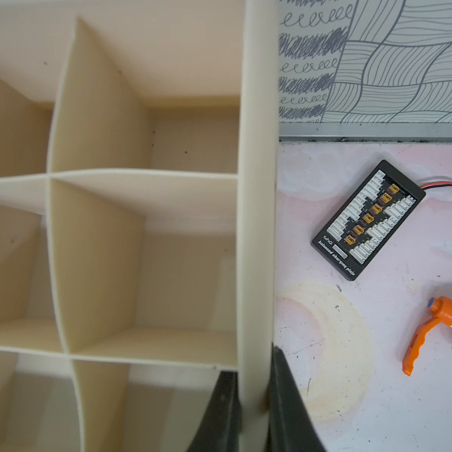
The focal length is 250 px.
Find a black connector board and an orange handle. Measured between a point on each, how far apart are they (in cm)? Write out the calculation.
Black connector board: at (365, 222), depth: about 32.5 cm
Orange handle: at (446, 308), depth: about 28.9 cm
Offset in the image plane: about 11.9 cm
Depth offset = 32.5 - 28.9 = 3.6 cm
Total distance = sqrt(offset in the image plane^2 + depth offset^2) = sqrt(11.9^2 + 3.6^2) = 12.4 cm
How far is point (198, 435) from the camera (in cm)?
6.0
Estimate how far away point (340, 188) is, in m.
0.352
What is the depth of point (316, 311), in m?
0.325
